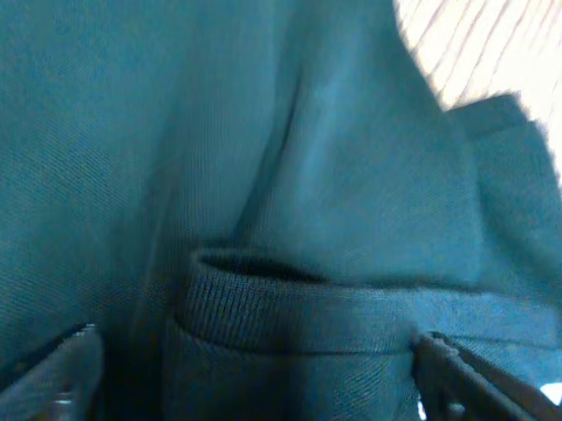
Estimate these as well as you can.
Question: Let me check the distance from the point at 64,269 to the point at 273,305.
[a] 4.1 centimeters
[b] 8.7 centimeters
[c] 6.0 centimeters
Answer: c

Question: What's the z-distance of the point at 273,305 from the camera?
[a] 15.6 centimeters
[b] 25.5 centimeters
[c] 9.5 centimeters
[d] 41.8 centimeters
Answer: c

Question: what is the distance from camera to the point at 309,28 minus the distance to the point at 299,385
[a] 3.1 centimeters
[b] 4.6 centimeters
Answer: b

Question: the depth at the point at 220,325?
[a] 15.3 centimeters
[b] 5.8 centimeters
[c] 9.5 centimeters
[d] 24.8 centimeters
Answer: c

Question: How much is the distance from the point at 55,351 to the point at 220,325?
[a] 2.0 centimeters
[b] 3.7 centimeters
Answer: b

Question: What's the z-distance of the point at 55,351 from the camera?
[a] 4.9 centimeters
[b] 7.4 centimeters
Answer: b

Question: From the point at 309,28, how far is the point at 67,193?
[a] 5.0 centimeters
[b] 10.2 centimeters
Answer: b

